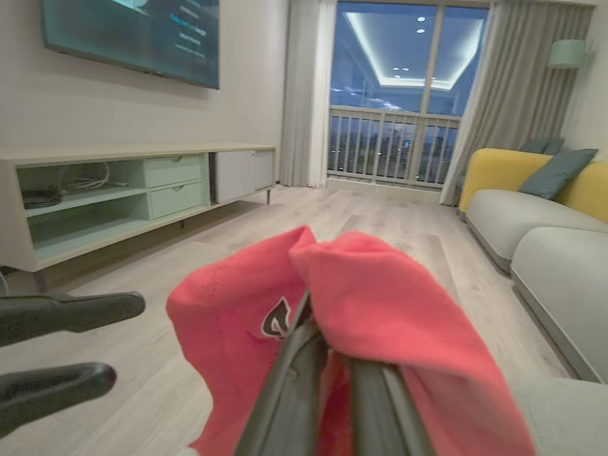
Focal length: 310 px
Would the point at (53, 193) be more than 0.53 m from the camera in this shot?
a) No b) Yes
b

Looking at this photo, what's the depth of the point at (118, 411)?
a) 5.45 m b) 2.88 m c) 1.52 m d) 0.80 m
d

If you stretched a string from the point at (346, 151) straight to the point at (202, 227), how long would it be?
a) 5.30 m b) 2.56 m c) 10.97 m d) 22.71 m
b

